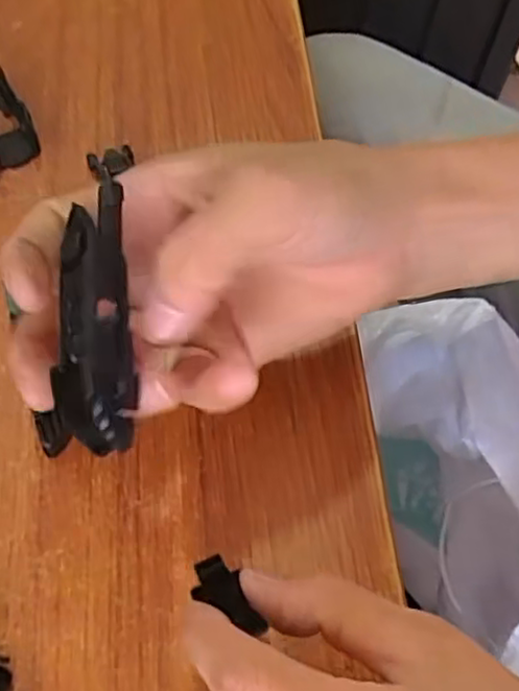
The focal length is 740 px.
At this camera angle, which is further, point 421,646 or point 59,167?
point 59,167

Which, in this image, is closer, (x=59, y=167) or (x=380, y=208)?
(x=380, y=208)

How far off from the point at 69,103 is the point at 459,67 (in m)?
0.889

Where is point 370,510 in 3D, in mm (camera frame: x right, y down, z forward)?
(39, 58, 255)

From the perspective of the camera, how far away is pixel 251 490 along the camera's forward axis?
25.8 cm

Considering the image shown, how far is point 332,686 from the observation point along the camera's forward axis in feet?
0.527

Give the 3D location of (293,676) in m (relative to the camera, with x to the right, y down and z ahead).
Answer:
(0.008, 0.076, 0.164)

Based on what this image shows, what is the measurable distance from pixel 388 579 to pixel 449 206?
0.124 meters

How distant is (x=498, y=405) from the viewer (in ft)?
1.153

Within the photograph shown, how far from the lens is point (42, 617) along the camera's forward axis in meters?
0.230

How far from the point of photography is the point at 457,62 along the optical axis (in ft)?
3.582

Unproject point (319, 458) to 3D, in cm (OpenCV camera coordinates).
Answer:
(2.2, 4.2, 26.7)

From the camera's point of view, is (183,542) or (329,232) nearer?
(329,232)

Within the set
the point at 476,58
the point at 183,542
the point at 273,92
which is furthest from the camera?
the point at 476,58

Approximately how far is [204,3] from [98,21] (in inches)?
2.17

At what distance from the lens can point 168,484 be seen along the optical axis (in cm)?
25.6

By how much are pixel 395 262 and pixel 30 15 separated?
25.4 centimetres

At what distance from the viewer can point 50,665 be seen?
0.731ft

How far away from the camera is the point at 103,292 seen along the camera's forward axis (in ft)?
0.640

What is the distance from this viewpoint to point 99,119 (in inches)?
13.40

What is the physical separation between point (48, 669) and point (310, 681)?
0.333 ft

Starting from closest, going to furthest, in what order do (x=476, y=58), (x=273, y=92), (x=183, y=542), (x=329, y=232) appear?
(x=329, y=232) < (x=183, y=542) < (x=273, y=92) < (x=476, y=58)
